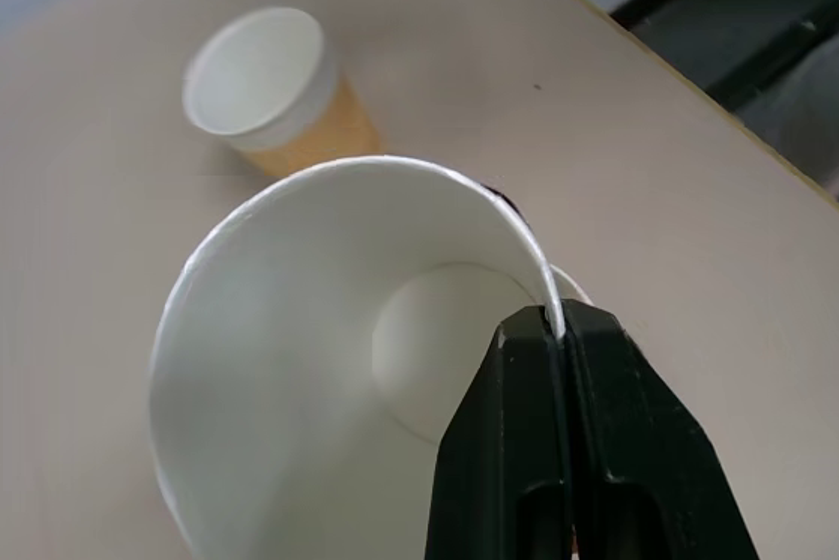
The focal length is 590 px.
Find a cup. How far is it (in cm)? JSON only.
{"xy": [285, 119], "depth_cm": 25.4}
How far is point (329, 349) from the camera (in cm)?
14.6
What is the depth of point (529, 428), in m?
0.065
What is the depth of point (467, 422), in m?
0.069
